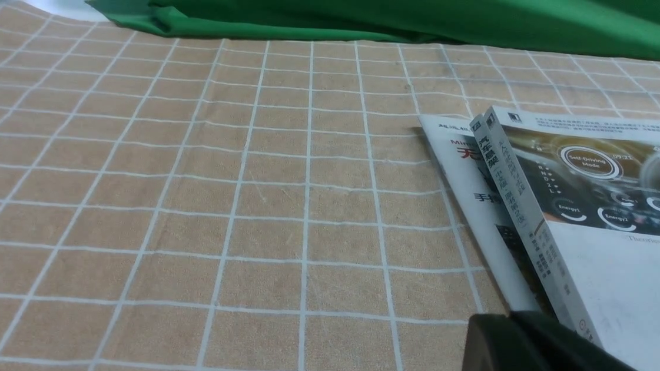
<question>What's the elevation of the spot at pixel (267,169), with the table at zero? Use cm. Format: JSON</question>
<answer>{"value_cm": 0.0}</answer>
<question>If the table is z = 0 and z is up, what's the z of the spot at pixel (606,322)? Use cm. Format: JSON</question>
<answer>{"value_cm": 3.0}</answer>
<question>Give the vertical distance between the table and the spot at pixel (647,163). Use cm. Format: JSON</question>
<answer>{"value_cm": 3.3}</answer>
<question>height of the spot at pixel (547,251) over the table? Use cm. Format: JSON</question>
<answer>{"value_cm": 2.6}</answer>
